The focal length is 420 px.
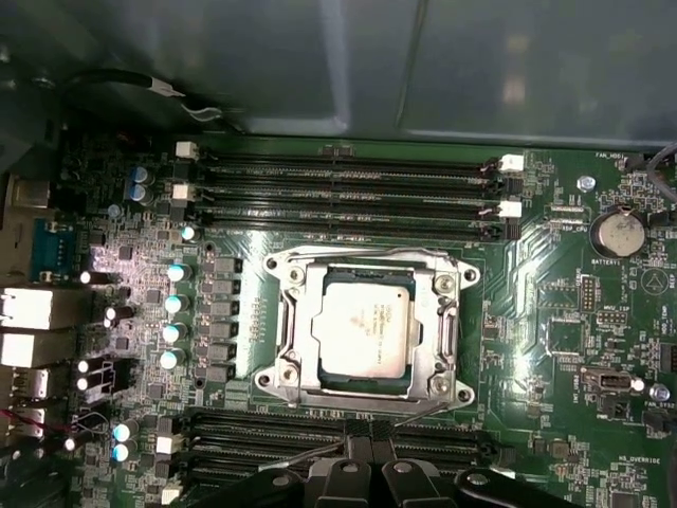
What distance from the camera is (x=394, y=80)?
5.88 inches

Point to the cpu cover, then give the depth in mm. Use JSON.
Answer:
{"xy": [302, 331], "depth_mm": 194}

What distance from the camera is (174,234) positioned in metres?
0.206

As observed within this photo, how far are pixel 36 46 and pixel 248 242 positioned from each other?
0.354ft

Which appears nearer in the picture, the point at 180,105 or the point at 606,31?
the point at 606,31

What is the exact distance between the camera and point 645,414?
0.614ft

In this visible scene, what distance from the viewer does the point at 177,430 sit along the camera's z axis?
0.610 ft

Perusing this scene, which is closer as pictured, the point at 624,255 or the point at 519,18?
the point at 519,18

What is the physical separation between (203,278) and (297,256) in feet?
0.160

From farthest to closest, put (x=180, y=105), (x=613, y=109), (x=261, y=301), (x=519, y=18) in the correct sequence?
(x=261, y=301) > (x=180, y=105) > (x=613, y=109) > (x=519, y=18)

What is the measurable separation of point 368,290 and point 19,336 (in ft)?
0.506

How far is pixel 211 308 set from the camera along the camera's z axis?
0.648 feet

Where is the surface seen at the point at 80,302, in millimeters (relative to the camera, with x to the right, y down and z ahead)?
(-124, 20, 200)

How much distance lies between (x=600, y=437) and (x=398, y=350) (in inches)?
3.98

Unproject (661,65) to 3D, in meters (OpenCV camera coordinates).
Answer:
(0.101, -0.061, 0.129)

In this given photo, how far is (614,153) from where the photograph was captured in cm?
19.6

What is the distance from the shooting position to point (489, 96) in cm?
15.6

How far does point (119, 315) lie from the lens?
19.8cm
